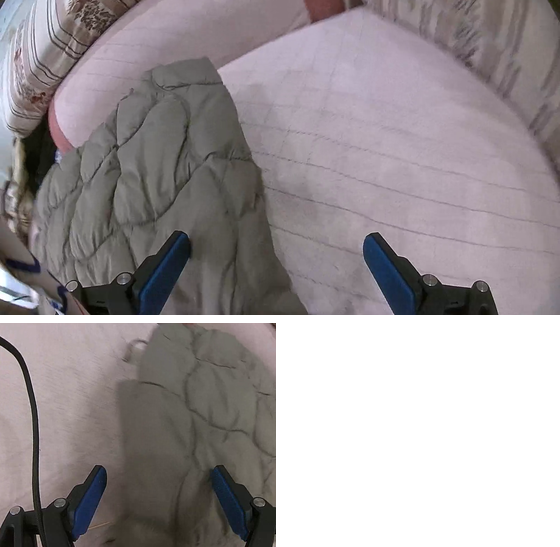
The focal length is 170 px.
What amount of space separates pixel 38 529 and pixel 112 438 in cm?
12.9

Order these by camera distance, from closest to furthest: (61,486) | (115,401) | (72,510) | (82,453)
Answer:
(72,510) → (61,486) → (82,453) → (115,401)

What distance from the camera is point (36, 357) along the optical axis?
0.547 feet

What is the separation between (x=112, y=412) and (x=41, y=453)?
90mm

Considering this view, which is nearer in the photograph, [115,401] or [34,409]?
[34,409]

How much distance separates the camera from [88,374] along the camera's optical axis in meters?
0.19

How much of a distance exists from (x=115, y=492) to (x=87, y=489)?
7.4 centimetres

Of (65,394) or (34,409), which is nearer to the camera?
(34,409)

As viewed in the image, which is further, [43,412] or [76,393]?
[76,393]

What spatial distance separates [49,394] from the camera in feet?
0.53

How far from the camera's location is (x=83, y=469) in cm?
15.4

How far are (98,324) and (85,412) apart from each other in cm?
16.3

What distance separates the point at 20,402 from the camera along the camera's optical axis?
0.14 m

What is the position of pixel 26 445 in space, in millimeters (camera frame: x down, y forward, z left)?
(11, 135, 105)

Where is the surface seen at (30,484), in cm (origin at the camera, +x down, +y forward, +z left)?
(4.4, 12.5, 9.6)

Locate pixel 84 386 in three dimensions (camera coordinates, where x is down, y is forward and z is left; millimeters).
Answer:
(-55, 186, 63)

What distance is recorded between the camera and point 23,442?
135 millimetres

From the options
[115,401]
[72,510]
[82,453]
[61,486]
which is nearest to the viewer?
[72,510]

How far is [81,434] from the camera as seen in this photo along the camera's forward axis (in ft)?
0.55

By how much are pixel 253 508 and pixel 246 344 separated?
468mm

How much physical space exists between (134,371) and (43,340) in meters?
0.14

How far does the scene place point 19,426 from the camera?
137 millimetres

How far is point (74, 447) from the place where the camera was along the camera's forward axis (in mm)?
158
